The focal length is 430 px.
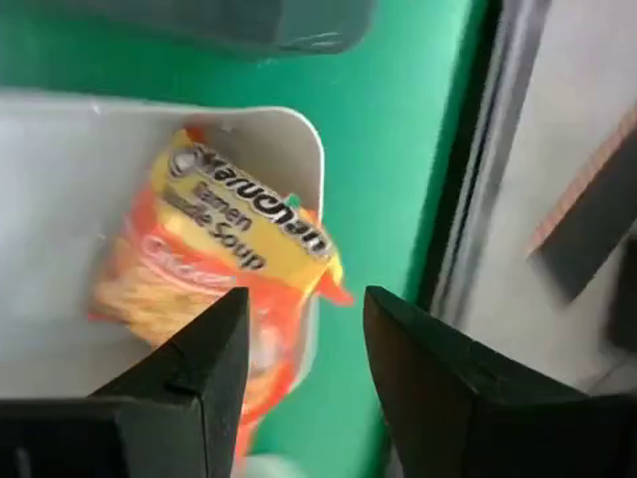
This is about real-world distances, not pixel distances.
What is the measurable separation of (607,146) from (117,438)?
2.24 meters

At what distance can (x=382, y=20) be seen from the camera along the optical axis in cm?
28.8

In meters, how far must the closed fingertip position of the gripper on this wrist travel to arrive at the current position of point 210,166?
0.11

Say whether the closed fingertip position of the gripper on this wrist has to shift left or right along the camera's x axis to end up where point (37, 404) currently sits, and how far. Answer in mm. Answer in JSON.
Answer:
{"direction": "left", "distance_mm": 23}

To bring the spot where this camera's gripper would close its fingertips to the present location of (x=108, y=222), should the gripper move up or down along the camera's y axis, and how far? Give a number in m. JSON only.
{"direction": "up", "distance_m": 0.027}

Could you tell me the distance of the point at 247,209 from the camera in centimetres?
18.0

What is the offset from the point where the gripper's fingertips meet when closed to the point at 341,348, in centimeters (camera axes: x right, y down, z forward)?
(1.7, 6.3, 21.7)

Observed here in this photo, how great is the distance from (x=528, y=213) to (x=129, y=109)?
69.53 inches

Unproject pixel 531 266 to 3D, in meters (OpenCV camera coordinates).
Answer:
(0.844, 0.108, 1.817)

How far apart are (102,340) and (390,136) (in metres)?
0.23

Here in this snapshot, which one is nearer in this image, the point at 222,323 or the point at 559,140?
the point at 222,323

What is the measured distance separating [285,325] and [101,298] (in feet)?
0.34

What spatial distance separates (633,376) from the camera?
2.32 metres

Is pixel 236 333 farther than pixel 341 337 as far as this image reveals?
No

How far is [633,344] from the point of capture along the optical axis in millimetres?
2127

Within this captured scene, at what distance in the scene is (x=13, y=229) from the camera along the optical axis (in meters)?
0.20

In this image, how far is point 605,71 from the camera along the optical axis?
5.854 ft

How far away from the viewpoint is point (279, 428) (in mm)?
313

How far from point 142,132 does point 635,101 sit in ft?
7.41

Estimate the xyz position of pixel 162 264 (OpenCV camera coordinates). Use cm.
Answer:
(-6.6, 1.1, 17.8)

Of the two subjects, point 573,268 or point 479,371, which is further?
point 573,268

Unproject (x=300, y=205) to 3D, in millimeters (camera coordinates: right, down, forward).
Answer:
(-9, -16, 204)

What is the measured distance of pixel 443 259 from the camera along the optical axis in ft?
1.14

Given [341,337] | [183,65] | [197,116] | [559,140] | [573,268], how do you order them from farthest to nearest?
[573,268]
[559,140]
[341,337]
[183,65]
[197,116]

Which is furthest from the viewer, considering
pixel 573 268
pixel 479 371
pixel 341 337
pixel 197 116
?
pixel 573 268

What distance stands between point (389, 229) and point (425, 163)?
5.5cm

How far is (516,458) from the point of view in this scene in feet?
0.18
